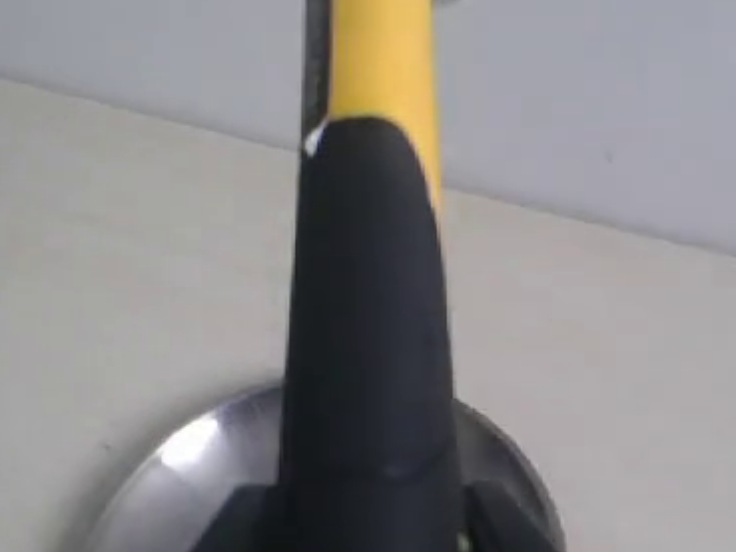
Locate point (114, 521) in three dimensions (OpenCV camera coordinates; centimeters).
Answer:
(-11.1, 10.8, 43.2)

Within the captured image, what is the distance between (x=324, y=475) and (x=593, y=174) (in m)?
0.460

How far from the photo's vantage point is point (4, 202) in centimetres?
63.3

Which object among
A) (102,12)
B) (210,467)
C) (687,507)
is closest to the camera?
(687,507)

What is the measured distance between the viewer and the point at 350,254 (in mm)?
98

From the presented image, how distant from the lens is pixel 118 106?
2.275ft

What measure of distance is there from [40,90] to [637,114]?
445 millimetres

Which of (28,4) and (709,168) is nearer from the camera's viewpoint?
(709,168)

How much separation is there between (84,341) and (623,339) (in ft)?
0.931

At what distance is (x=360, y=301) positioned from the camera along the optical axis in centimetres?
9.6

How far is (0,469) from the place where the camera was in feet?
1.574

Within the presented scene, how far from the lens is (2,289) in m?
0.572

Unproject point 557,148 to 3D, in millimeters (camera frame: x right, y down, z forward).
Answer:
(101, -68, 527)

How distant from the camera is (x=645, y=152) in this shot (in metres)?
0.501

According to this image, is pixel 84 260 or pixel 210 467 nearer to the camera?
pixel 210 467

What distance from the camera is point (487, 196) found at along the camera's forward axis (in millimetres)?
575

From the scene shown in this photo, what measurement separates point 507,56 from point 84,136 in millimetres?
316

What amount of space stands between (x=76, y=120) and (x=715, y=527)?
1.622 feet

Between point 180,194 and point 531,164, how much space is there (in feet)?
0.721

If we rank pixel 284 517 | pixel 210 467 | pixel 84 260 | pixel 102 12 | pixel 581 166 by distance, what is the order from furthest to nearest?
pixel 102 12 → pixel 84 260 → pixel 581 166 → pixel 210 467 → pixel 284 517

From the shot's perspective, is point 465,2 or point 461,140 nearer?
point 465,2

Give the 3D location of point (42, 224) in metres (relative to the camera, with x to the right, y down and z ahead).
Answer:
(-0.202, -0.032, 0.611)

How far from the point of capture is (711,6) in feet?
1.408
